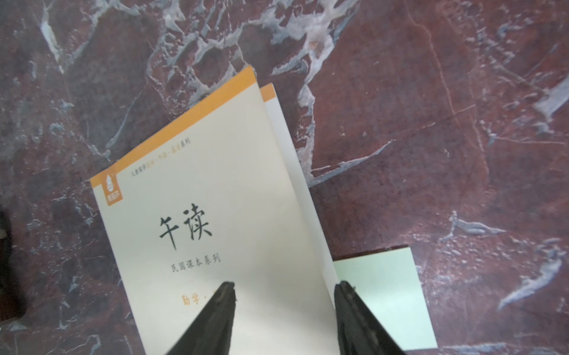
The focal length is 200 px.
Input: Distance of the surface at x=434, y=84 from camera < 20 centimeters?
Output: yes
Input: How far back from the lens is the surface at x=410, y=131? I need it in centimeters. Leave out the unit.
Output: 10.4
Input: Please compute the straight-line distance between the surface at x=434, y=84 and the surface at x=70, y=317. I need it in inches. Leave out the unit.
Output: 12.7
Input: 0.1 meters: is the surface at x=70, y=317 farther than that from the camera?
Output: yes
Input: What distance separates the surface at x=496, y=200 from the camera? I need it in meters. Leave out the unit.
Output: 0.097
